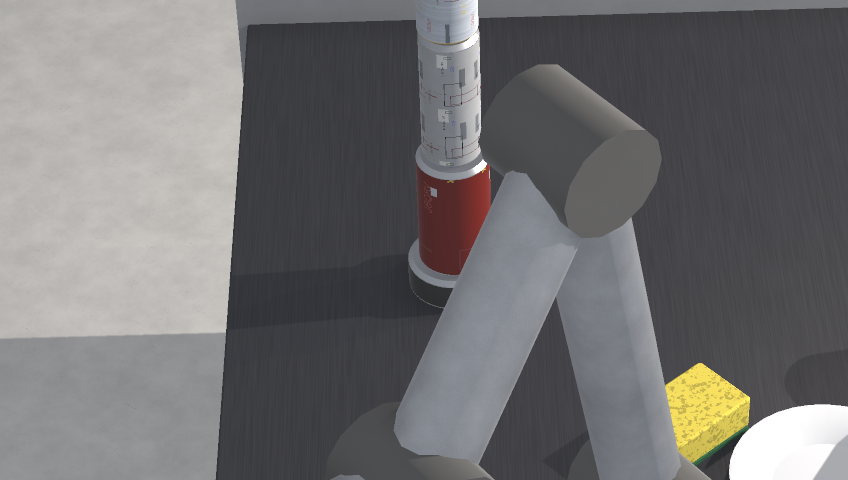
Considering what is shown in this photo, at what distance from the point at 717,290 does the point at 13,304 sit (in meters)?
1.38

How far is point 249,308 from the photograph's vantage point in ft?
7.93

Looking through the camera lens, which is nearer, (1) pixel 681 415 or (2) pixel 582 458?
(2) pixel 582 458

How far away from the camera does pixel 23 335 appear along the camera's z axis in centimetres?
347.4

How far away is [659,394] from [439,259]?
1.496 ft

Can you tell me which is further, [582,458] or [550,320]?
[550,320]

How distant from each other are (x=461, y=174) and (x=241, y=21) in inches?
20.32

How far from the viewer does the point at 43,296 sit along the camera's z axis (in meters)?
3.53

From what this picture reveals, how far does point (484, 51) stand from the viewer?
106.21 inches

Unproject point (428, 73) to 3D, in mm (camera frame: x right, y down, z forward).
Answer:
(4, -143, 2249)

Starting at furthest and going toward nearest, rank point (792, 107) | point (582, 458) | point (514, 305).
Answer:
1. point (792, 107)
2. point (582, 458)
3. point (514, 305)

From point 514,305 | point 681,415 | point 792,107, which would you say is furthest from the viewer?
point 792,107

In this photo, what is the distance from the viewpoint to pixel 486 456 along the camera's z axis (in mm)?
2266

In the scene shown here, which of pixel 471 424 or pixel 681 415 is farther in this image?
pixel 681 415

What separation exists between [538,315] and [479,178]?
560 mm

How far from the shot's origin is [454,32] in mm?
2213

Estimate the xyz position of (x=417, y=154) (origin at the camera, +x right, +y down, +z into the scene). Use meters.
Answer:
(-0.006, -0.076, 2.332)

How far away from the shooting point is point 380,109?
263.1cm

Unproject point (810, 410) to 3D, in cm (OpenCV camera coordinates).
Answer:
(33.5, 14.8, 227.6)

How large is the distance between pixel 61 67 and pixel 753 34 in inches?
58.71

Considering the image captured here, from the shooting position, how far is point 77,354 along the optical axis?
135.59 inches

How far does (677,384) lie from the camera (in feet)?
7.44

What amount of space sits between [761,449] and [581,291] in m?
0.46
